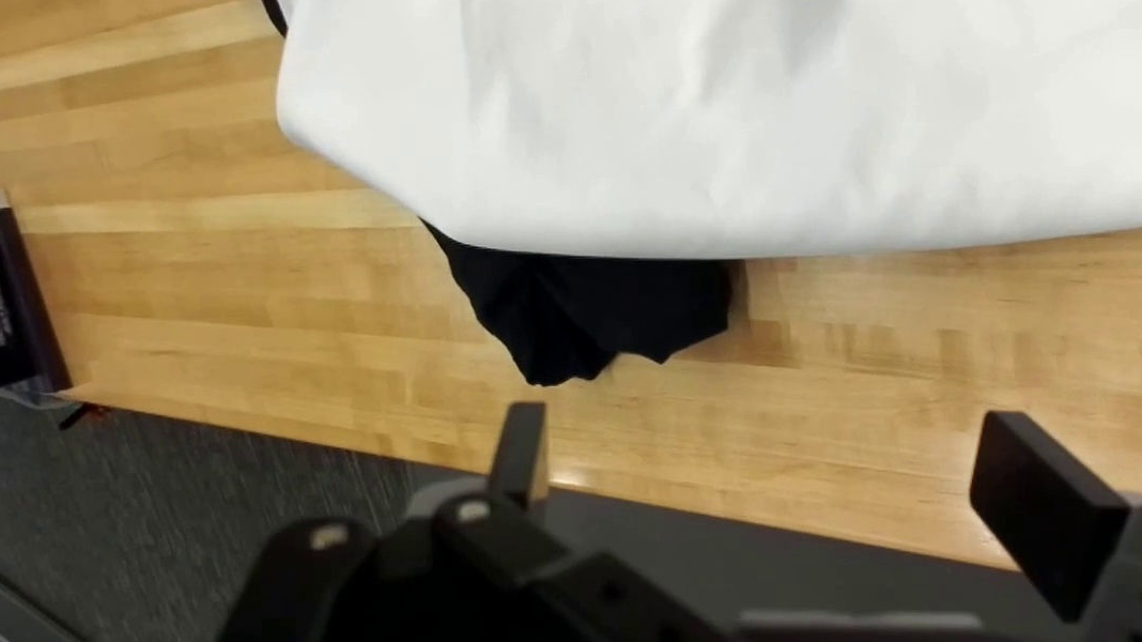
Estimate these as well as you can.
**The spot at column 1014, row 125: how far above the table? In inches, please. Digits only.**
1.3

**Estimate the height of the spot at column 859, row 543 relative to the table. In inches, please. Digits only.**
0.0

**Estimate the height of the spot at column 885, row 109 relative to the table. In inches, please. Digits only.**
1.4

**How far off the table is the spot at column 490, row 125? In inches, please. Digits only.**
3.2

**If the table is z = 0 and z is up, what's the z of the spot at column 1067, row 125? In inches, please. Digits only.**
1.2

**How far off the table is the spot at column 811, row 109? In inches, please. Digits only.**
1.6

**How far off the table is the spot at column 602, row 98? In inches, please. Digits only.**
2.4

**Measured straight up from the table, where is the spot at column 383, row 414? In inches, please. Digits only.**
0.0

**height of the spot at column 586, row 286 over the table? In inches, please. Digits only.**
1.7

